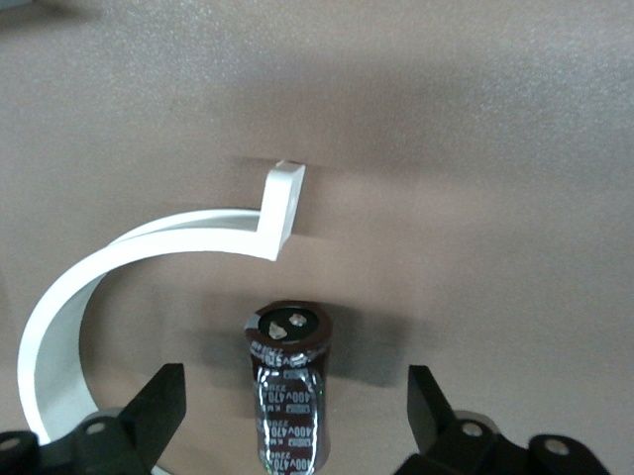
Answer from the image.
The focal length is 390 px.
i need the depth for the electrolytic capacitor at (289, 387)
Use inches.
5.0 in
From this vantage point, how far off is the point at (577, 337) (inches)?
5.7 in
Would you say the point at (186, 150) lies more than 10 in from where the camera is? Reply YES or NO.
NO
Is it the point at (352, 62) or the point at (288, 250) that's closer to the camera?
the point at (352, 62)
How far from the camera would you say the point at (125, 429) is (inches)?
4.4 in
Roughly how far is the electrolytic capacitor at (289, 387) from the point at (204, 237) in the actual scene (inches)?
2.2 in
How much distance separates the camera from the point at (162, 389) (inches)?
5.2 in
